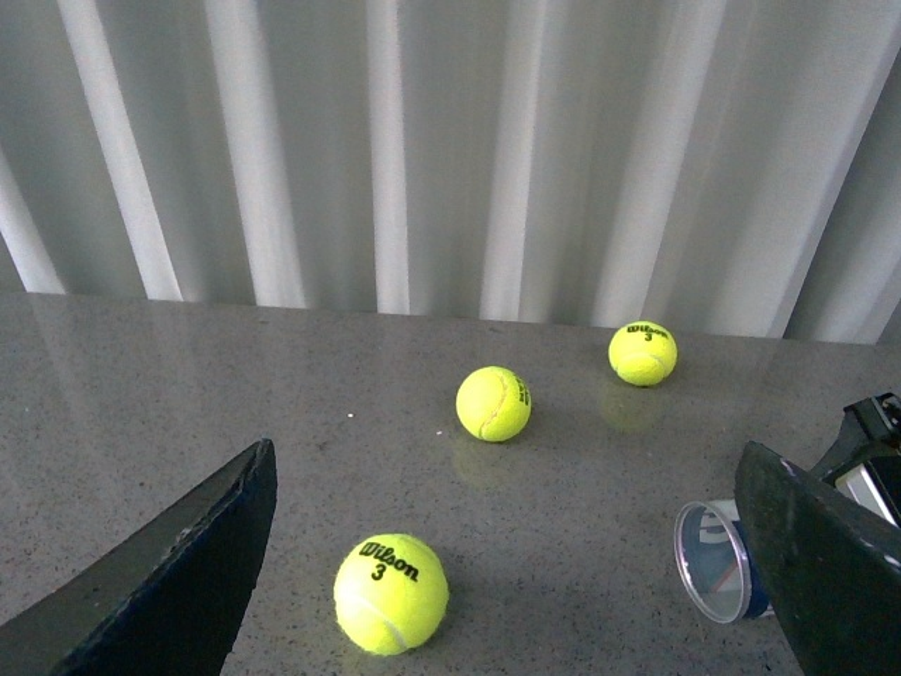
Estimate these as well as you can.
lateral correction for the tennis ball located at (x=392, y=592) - left
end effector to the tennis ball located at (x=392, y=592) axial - 12.3 centimeters
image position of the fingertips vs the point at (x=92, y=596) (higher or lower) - higher
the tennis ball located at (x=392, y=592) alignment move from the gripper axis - left by 4.1 centimeters and down by 20.4 centimeters
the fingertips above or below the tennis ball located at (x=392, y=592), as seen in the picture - above
